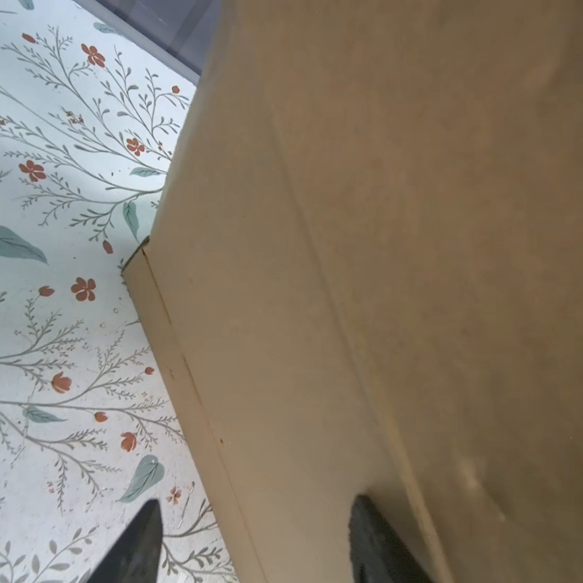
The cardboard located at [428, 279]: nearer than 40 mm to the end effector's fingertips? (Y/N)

N.

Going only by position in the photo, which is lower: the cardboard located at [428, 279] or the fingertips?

The fingertips.

